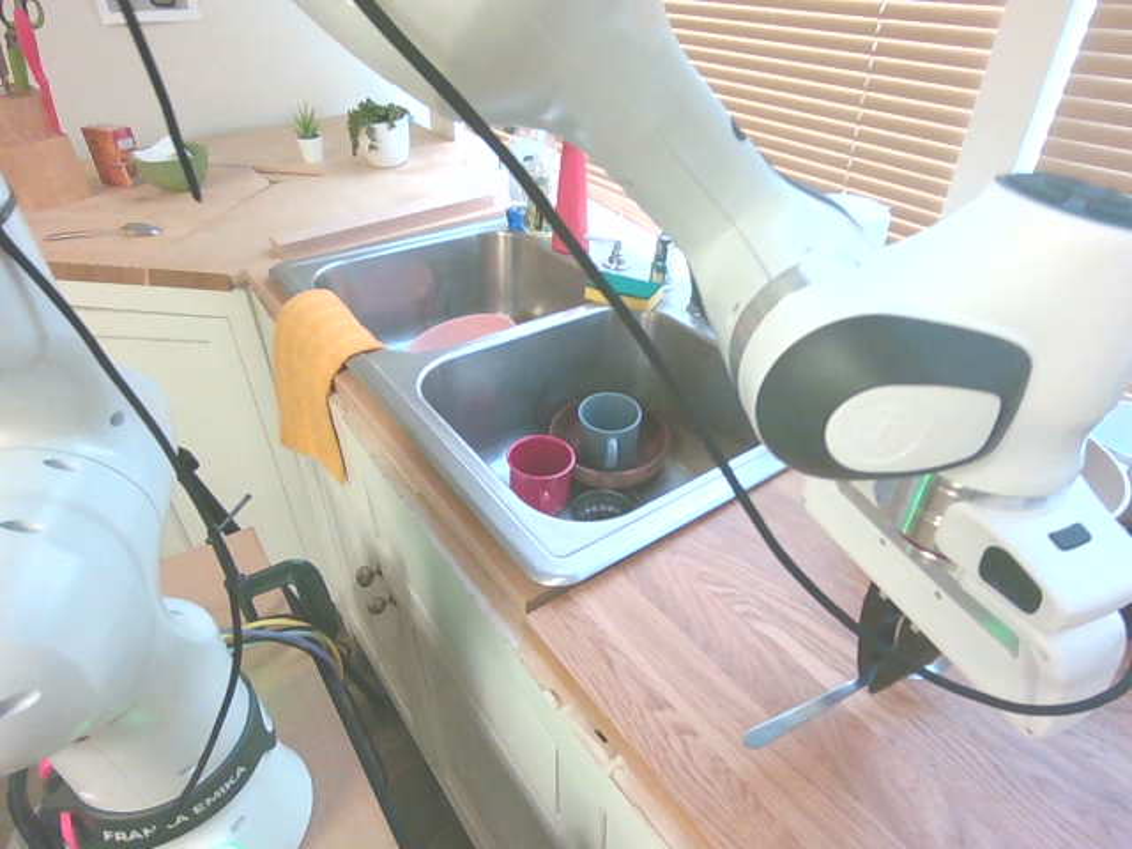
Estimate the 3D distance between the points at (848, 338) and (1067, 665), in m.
0.20
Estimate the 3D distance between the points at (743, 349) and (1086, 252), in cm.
13.2
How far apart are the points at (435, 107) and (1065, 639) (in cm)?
35.8
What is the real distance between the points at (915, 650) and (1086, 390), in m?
0.21
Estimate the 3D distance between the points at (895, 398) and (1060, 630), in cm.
14.3
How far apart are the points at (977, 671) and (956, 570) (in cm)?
5.7
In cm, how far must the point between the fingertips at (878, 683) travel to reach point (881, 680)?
2.5
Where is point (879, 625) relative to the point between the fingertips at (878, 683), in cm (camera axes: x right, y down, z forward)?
-1.4, -5.1, -3.4
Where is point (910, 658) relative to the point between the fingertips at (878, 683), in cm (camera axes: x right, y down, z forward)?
-0.4, -3.6, -5.4
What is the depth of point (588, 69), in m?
0.23
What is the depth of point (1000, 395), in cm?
27.4
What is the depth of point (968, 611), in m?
0.38
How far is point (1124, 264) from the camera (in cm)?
26.4
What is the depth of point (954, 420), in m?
0.28
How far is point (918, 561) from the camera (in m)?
0.40
